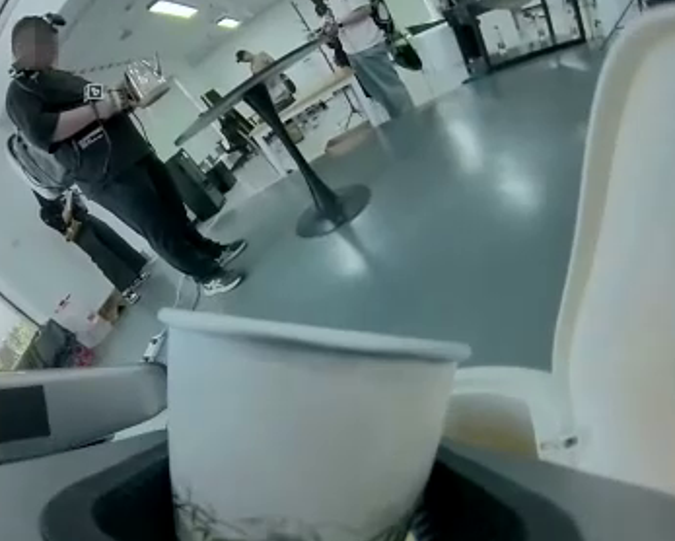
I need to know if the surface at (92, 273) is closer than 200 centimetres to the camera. No.
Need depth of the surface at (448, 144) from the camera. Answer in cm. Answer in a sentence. The distance from the camera to the surface at (448, 144) is 142.4 centimetres.
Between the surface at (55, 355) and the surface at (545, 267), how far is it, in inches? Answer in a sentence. The surface at (55, 355) lies at a distance from the surface at (545, 267) of about 120.5 inches.
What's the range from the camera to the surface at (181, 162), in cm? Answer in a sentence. The range from the camera to the surface at (181, 162) is 375.8 centimetres.
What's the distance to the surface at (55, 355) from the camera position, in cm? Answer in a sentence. Looking through the camera, the surface at (55, 355) is about 168.9 centimetres away.
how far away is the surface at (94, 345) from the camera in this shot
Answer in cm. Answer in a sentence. In camera coordinates, the surface at (94, 345) has a depth of 209.3 centimetres.
